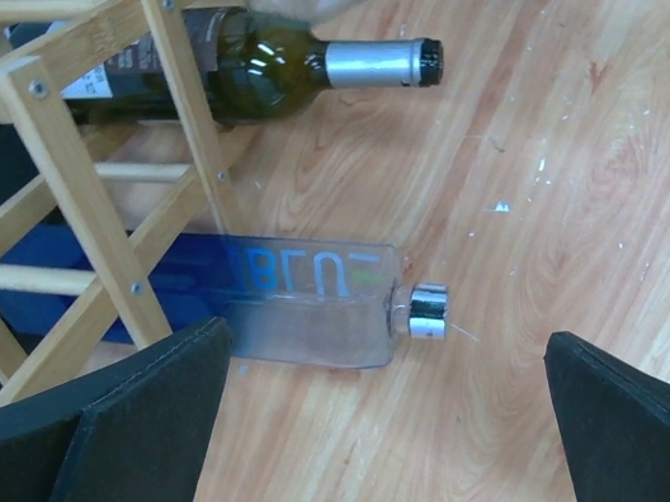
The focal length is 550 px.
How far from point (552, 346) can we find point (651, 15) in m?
0.342

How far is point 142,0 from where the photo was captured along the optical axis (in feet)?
0.956

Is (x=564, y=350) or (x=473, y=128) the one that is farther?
(x=473, y=128)

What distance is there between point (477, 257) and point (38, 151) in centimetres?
27.6

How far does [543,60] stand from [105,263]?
322 mm

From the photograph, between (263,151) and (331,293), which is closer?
(331,293)

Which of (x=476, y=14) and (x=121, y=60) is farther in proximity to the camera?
(x=476, y=14)

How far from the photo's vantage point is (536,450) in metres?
0.362

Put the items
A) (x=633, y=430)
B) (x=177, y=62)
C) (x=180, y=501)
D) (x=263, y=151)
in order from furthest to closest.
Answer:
1. (x=263, y=151)
2. (x=177, y=62)
3. (x=180, y=501)
4. (x=633, y=430)

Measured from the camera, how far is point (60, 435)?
0.261ft

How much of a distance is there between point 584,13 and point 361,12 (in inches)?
6.66

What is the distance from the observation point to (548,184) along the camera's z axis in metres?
0.380

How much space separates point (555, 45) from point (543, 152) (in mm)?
81

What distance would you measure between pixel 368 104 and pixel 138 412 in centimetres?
36.2

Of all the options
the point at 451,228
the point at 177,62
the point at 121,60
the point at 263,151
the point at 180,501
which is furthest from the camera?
the point at 263,151

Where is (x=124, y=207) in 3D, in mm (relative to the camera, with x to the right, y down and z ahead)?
(-174, -36, 477)

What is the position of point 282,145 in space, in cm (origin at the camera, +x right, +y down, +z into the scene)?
(-4.1, -8.4, 44.6)

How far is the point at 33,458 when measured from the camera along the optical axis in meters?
0.074

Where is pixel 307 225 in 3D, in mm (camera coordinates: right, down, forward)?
(-20, -20, 435)

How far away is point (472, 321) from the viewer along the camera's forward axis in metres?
0.385

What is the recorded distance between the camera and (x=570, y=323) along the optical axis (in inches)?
14.35

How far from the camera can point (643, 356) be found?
34.7cm

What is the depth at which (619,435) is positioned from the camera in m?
0.094
